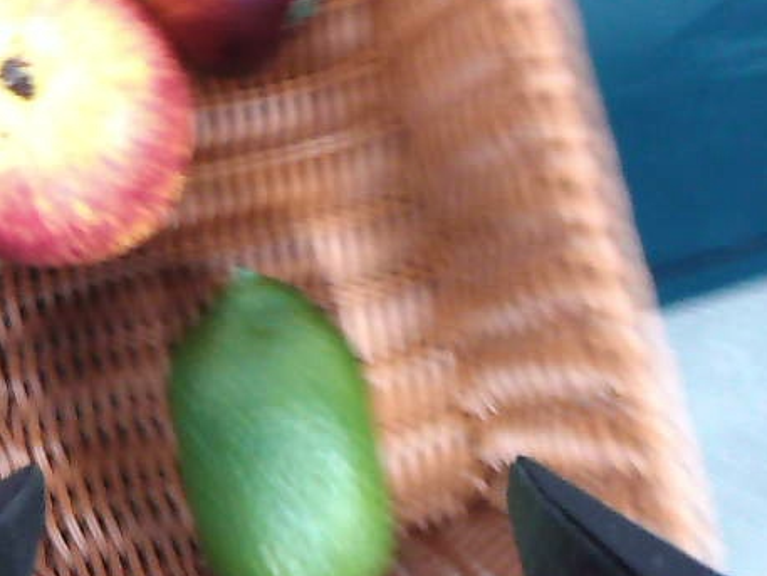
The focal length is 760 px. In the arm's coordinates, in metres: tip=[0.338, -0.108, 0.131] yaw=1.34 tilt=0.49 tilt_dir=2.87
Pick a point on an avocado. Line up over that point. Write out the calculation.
Avocado: at (281, 476)
Going straight down, the gripper lands at: (279, 461)
Gap right in the image ≈ 0.000 m
Gap up in the image ≈ -0.003 m
Image right, in the arm's axes = (cos(yaw), sin(yaw)) = (cos(1.34), sin(1.34)) = (0.229, 0.973)
Image up, in the arm's axes = (-sin(yaw), cos(yaw)) = (-0.973, 0.229)
Move = gap right × image right + gap up × image up = 0.000 × (0.229, 0.973) + (-0.003) × (-0.973, 0.229) = (0.003, -0.001) m
New position = tip + move = (0.338, -0.108) + (0.003, -0.001) = (0.341, -0.109) m
Length of the move = √(0.003² + (-0.001)²) = 0.003 m
Lined up before moving (within 0.02 m)? 0.003 < 0.02, so yes
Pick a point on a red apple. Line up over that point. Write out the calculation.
Red apple: at (34, 111)
Going straight down, the gripper lands at: (279, 461)
Gap right in the image ≈ -0.051 m
Gap up in the image ≈ 0.073 m
Image right, in the arm's axes = (cos(yaw), sin(yaw)) = (cos(1.34), sin(1.34)) = (0.229, 0.973)
Image up, in the arm's axes = (-sin(yaw), cos(yaw)) = (-0.973, 0.229)
Move = gap right × image right + gap up × image up = -0.051 × (0.229, 0.973) + 0.073 × (-0.973, 0.229) = (-0.083, -0.033) m
New position = tip + move = (0.338, -0.108) + (-0.083, -0.033) = (0.255, -0.141) m
Length of the move = √((-0.083)² + (-0.033)²) = 0.089 m
Lined up before moving (within 0.02 m)? 0.089 ≥ 0.02, so no
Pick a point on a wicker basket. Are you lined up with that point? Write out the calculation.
Wicker basket: at (519, 314)
Going straight down, the gripper lands at: (279, 461)
Gap right in the image ≈ 0.064 m
Gap up in the image ≈ 0.035 m
Image right, in the arm's axes = (cos(yaw), sin(yaw)) = (cos(1.34), sin(1.34)) = (0.229, 0.973)
Image up, in the arm's axes = (-sin(yaw), cos(yaw)) = (-0.973, 0.229)
Move = gap right × image right + gap up × image up = 0.064 × (0.229, 0.973) + 0.035 × (-0.973, 0.229) = (-0.019, 0.070) m
New position = tip + move = (0.338, -0.108) + (-0.019, 0.070) = (0.319, -0.038) m
Length of the move = √((-0.019)² + 0.070²) = 0.073 m
Lined up (within 0.02 m)? 0.073 ≥ 0.02, so no
